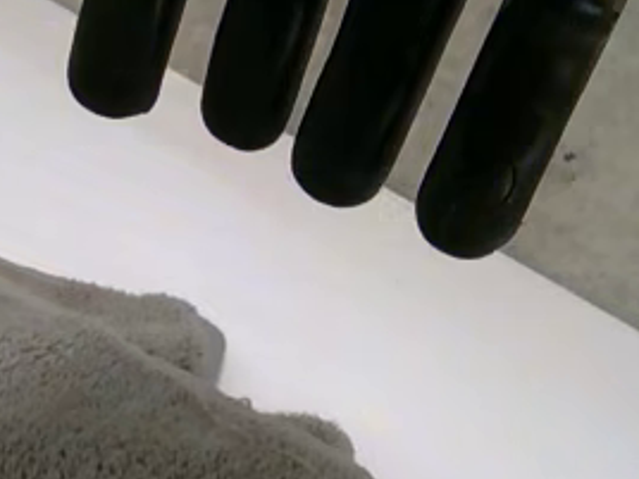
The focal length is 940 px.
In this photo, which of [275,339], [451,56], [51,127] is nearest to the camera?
[275,339]

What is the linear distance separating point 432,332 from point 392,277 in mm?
54

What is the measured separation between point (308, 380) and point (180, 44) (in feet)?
1.344

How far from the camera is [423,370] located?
448 mm

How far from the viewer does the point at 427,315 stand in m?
0.507

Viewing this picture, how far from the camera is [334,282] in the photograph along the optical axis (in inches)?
19.47

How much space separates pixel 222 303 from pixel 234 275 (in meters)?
0.033

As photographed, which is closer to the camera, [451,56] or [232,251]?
[232,251]

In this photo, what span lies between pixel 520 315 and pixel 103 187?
10.01 inches

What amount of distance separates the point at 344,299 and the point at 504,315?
0.118 m

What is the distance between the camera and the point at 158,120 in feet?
1.982

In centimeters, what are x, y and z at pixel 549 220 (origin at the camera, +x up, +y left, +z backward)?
(1.3, -15.0, -65.0)

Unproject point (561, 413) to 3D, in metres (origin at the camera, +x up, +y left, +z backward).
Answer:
(-0.084, -0.114, -0.472)

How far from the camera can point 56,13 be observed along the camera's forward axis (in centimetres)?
72.8

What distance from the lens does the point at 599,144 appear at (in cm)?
63.1

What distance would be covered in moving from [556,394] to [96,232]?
24.3cm

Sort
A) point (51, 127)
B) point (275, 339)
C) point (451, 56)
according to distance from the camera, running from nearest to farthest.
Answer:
point (275, 339)
point (51, 127)
point (451, 56)

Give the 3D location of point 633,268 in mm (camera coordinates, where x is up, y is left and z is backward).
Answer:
(-19, -198, -638)

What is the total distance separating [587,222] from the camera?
25.27 inches

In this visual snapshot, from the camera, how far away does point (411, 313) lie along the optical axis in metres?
0.501

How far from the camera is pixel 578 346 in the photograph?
564 millimetres
